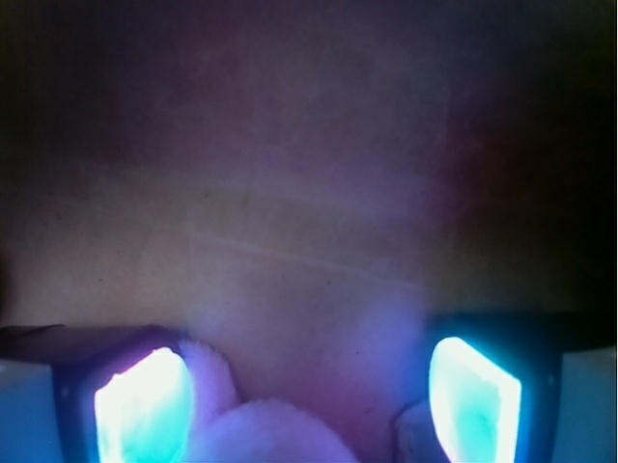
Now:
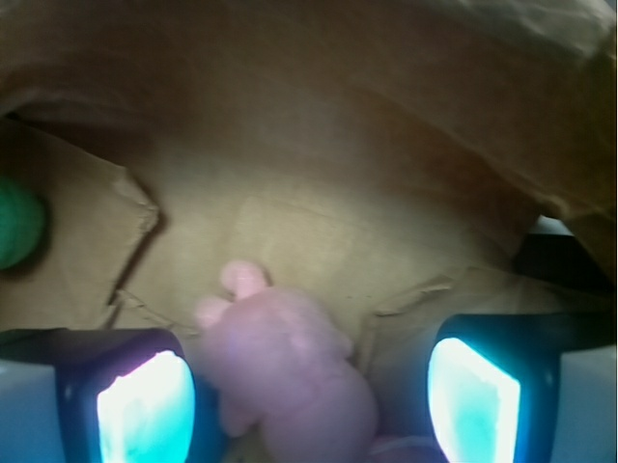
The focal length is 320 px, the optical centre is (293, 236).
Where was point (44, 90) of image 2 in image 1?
out of view
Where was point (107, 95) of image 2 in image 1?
out of view
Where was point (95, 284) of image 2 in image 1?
out of view
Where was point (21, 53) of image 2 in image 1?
out of view
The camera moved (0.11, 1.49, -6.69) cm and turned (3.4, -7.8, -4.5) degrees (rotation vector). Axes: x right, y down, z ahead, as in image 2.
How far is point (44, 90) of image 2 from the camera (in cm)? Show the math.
In image 1: out of view, so can't triangulate
Estimated depth ≈ 12.8 cm
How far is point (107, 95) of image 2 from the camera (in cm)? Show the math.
In image 1: out of view, so can't triangulate
Estimated depth ≈ 13.2 cm
